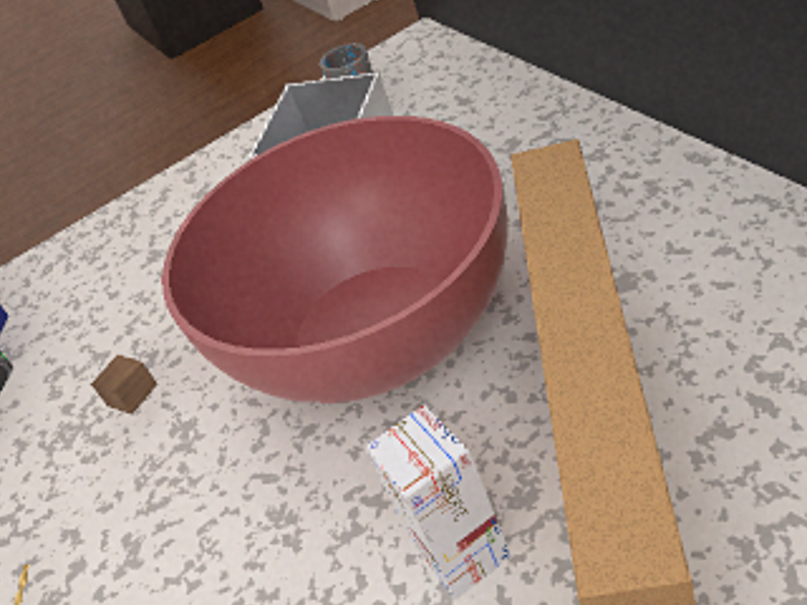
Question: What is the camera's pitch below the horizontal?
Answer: approx. 42°

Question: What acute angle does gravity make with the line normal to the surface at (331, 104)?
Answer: approx. 90°

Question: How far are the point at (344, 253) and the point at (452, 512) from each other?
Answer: approx. 0.225 m

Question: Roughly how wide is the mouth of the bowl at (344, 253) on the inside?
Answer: approx. 0.169 m

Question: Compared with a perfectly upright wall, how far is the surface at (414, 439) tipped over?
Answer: approx. 90°

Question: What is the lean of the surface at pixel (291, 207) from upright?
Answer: approx. 23°

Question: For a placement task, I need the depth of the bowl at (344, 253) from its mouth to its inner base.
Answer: approx. 0.076 m

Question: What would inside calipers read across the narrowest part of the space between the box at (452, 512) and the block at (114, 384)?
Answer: approx. 0.197 m

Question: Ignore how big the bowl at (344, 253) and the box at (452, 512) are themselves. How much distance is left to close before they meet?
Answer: approx. 0.043 m

